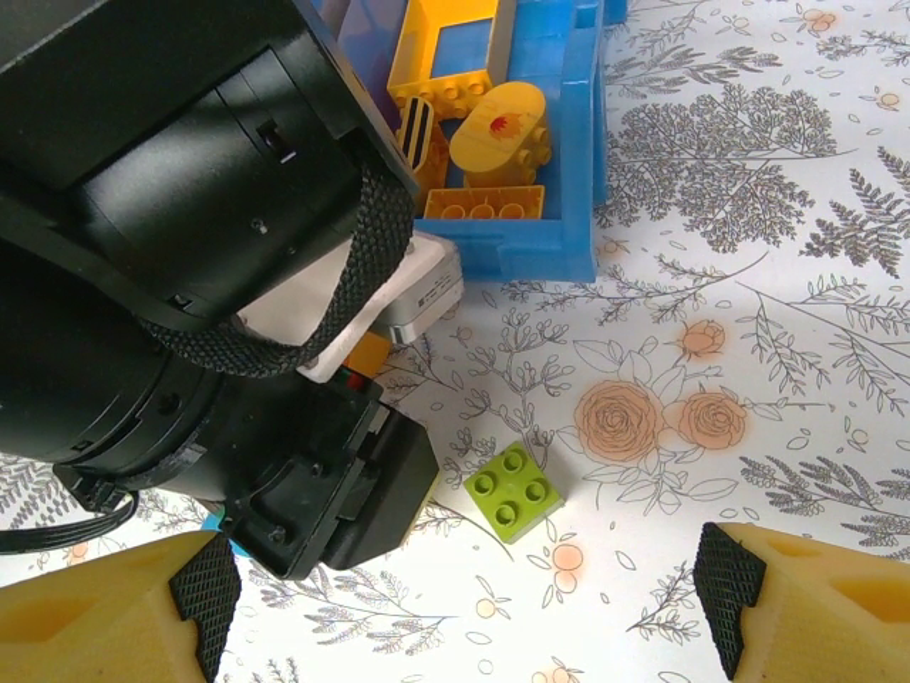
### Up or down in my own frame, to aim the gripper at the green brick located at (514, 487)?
The gripper should go down.

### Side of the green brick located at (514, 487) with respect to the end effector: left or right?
Right, I think.

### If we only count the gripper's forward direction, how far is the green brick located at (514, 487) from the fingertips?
12.2cm forward.

